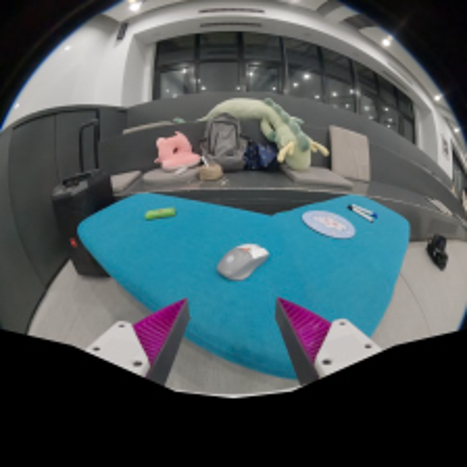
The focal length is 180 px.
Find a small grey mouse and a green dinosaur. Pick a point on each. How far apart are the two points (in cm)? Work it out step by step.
Small grey mouse: at (240, 261), depth ≈ 37.2 cm
Green dinosaur: at (295, 149), depth ≈ 106.6 cm
Offset across the image ≈ 72.4 cm
Depth offset = 106.6 − 37.2 = 69.4 cm
Distance = √(offset across the image² + depth offset²) = √(72.4² + 69.4²) = 100.3 cm
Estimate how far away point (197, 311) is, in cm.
29.3
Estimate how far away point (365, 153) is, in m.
1.255
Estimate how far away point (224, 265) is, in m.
0.373
